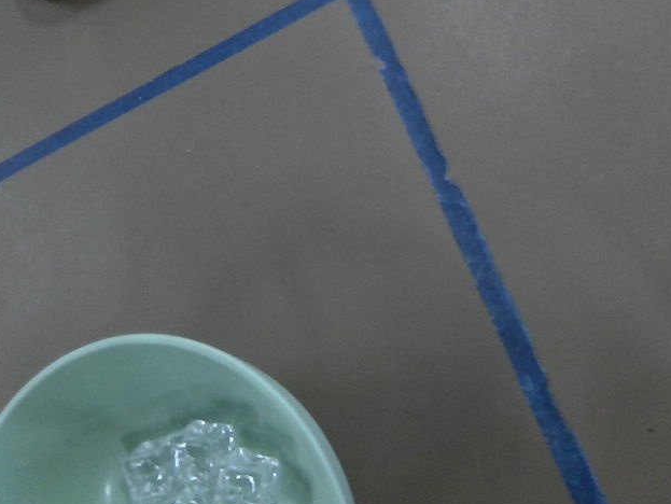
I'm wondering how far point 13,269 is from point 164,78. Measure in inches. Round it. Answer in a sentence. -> From point 164,78 to point 13,269 it is 5 inches.
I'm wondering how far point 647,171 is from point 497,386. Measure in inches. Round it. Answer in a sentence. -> From point 497,386 to point 647,171 it is 4 inches.
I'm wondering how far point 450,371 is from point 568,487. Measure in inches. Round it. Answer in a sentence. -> From point 568,487 to point 450,371 it is 2 inches.
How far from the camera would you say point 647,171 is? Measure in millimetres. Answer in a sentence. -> Along the camera's viewing axis, point 647,171 is 177 millimetres out.
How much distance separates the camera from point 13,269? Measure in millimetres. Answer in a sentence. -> From the viewpoint of this photo, point 13,269 is 248 millimetres away.
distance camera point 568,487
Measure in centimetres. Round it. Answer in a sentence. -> The depth of point 568,487 is 17 centimetres.
